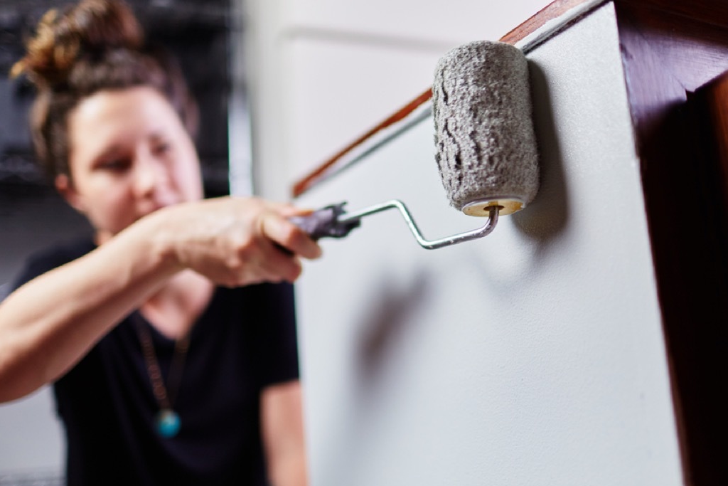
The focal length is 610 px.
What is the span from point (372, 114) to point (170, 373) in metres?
0.54

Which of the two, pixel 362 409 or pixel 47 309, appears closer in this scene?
pixel 362 409

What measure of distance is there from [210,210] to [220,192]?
0.77 meters

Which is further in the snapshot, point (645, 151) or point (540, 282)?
point (540, 282)

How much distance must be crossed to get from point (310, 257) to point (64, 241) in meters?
0.95

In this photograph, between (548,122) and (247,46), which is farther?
(247,46)

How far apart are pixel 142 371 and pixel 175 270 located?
0.46 m

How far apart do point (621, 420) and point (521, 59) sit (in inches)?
7.1

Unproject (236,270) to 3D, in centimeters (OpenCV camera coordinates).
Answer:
(-11, 2, 54)

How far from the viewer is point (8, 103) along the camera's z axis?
114 centimetres

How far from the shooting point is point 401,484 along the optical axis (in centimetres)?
44

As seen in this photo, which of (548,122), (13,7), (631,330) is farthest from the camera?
(13,7)

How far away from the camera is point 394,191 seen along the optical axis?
1.48 ft

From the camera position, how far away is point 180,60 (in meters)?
1.26

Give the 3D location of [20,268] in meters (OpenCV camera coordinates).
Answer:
(-0.71, 0.05, 1.24)

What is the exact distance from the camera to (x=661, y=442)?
25 centimetres

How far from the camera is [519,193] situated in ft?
0.96

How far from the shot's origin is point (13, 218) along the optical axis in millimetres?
1228

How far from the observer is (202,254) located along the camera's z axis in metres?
0.55

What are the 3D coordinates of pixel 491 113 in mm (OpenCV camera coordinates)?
(61, -62, 289)

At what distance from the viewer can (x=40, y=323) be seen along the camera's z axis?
0.62 meters

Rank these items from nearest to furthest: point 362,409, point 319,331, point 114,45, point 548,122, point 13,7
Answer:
point 548,122
point 362,409
point 319,331
point 114,45
point 13,7

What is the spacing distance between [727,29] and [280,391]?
824 millimetres
